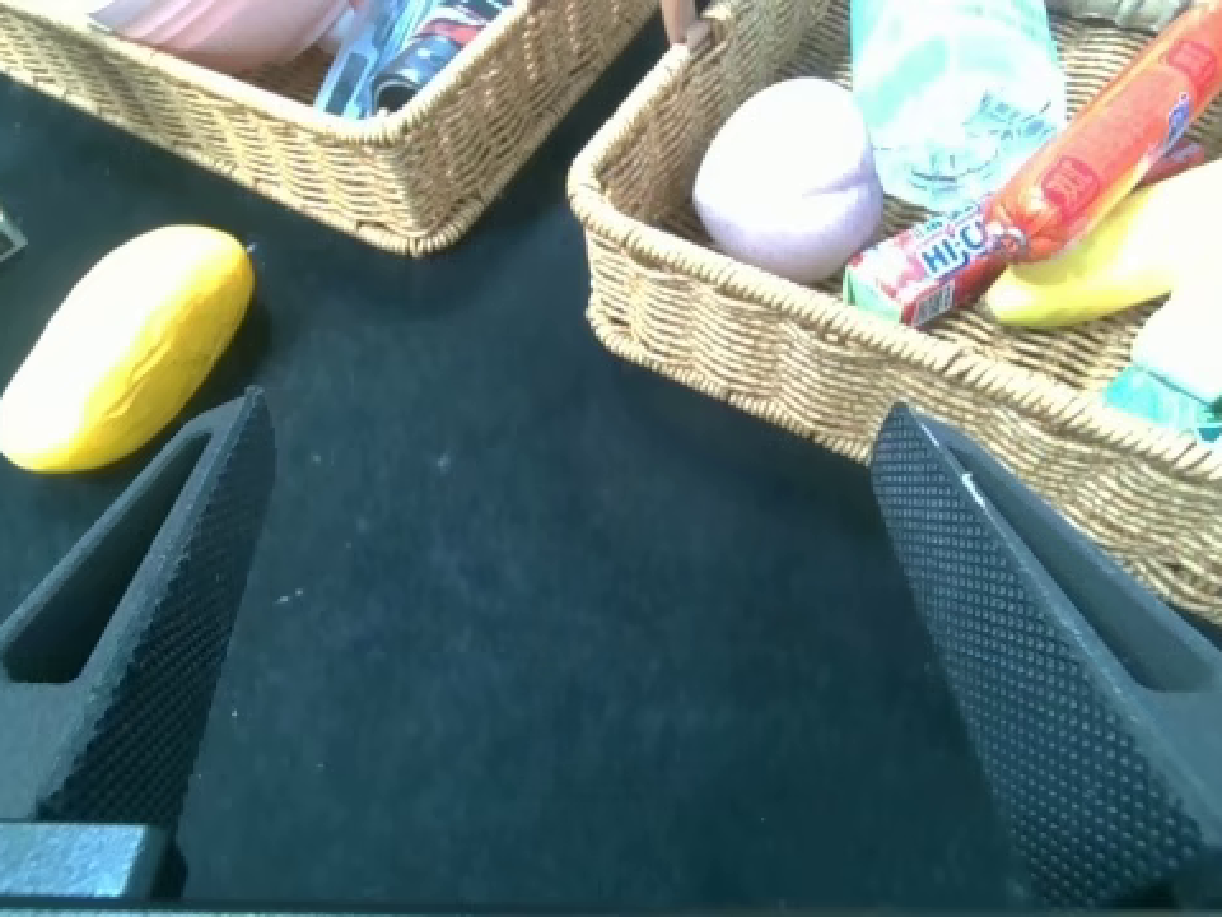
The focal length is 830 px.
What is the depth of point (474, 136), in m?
0.337
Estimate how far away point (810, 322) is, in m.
0.233
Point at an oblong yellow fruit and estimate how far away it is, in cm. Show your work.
Location: (141, 329)
Edge pixels: (36, 470), (216, 229)
Apparent size = sqrt((216 - 36)^2 + (470 - 229)^2) = 301 px
Physical size ≈ 11.6 cm
Depth = focal length * physical size / apparent size = 830 * 11.6 / 301 = 32.0 cm
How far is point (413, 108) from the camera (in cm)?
30.2
